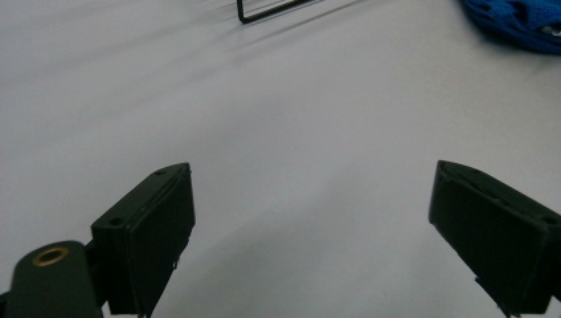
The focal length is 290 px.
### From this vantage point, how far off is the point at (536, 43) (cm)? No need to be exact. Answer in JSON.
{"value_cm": 23}

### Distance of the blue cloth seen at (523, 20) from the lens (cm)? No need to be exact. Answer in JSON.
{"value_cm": 23}

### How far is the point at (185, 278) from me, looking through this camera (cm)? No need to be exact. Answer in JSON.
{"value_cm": 13}

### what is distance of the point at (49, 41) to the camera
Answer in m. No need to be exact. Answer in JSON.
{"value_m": 0.22}

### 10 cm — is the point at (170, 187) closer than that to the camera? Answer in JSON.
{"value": true}

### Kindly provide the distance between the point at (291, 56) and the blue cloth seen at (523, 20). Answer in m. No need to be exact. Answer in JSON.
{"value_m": 0.19}

